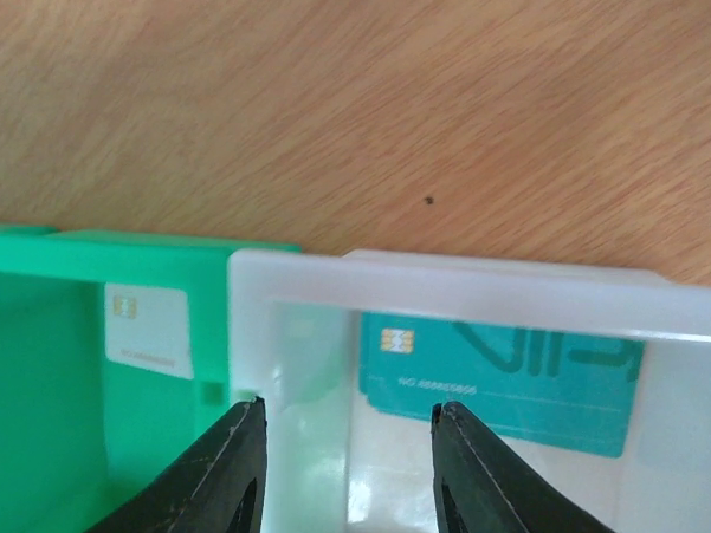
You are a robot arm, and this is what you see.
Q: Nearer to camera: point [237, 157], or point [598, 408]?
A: Looks like point [598, 408].
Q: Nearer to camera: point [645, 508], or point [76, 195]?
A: Looks like point [645, 508].
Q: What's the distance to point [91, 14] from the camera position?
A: About 186 mm.
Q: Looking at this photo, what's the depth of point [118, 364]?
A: I'd estimate 206 mm.
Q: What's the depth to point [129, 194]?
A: Maybe 197 mm.
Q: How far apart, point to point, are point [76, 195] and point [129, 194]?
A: They're about 29 mm apart.
